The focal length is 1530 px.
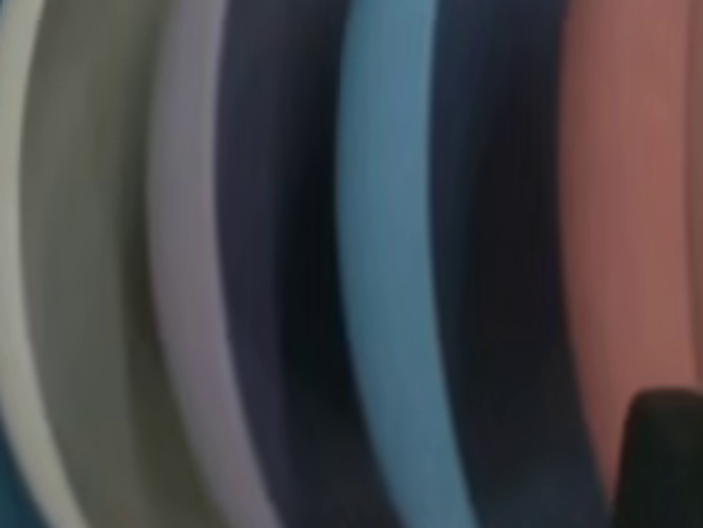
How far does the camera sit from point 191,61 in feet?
0.853

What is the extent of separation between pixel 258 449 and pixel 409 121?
0.061m

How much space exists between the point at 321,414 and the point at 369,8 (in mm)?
72

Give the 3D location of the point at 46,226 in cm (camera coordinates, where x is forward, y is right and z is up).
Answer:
(27.7, -5.6, 0.7)

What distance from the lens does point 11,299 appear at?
0.894 feet

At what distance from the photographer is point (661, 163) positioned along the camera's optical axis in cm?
22.1

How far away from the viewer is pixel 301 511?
0.269 m

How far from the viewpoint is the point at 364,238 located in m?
0.251

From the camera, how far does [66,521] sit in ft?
0.935

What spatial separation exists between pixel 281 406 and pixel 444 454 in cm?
3.1

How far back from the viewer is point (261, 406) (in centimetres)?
26.0

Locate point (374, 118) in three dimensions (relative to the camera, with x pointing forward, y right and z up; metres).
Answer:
(0.249, 0.004, 0.024)

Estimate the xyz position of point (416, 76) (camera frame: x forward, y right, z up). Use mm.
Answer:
(245, 10, 30)

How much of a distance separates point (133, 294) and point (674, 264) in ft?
0.378

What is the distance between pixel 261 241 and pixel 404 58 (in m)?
0.041

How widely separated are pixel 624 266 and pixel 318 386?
0.069 m

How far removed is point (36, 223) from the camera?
275mm

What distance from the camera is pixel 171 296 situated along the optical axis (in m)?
0.262
